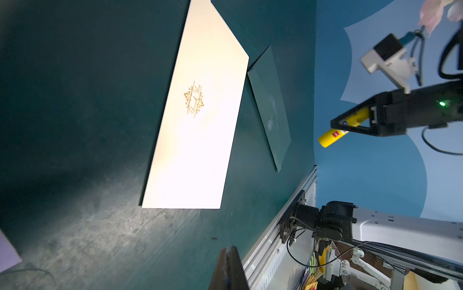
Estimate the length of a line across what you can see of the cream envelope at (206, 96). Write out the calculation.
Physical size ~ 21.5 cm
Edges: (180, 208), (224, 22)
Size in the image = sqrt((224 - 180)**2 + (208 - 22)**2) = 191 px
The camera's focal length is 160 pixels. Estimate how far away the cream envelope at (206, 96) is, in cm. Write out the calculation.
Distance = focal length * physical size / size in the image = 160 * 21.5 / 191 = 18.0 cm
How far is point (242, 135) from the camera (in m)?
0.254
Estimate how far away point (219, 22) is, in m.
0.195
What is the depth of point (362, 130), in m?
0.306
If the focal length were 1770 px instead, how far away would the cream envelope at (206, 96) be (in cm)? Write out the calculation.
Distance = focal length * physical size / size in the image = 1770 * 21.5 / 191 = 199.2 cm
